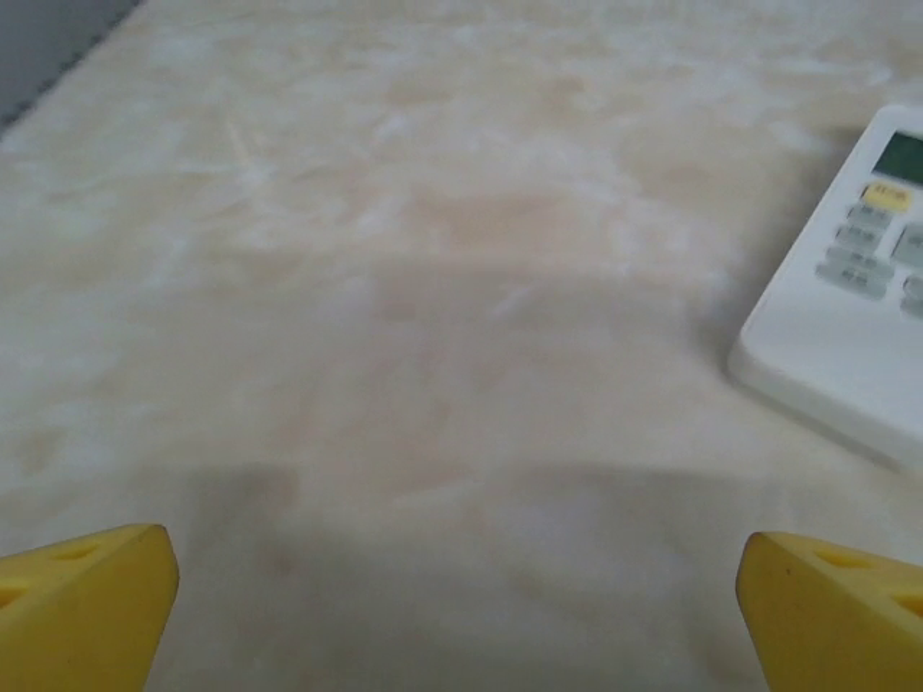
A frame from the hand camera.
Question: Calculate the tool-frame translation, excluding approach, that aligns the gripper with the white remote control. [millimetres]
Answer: Jog 90 millimeters to the right and 13 millimeters up.

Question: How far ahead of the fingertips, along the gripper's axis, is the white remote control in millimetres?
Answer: That'd be 55 millimeters.

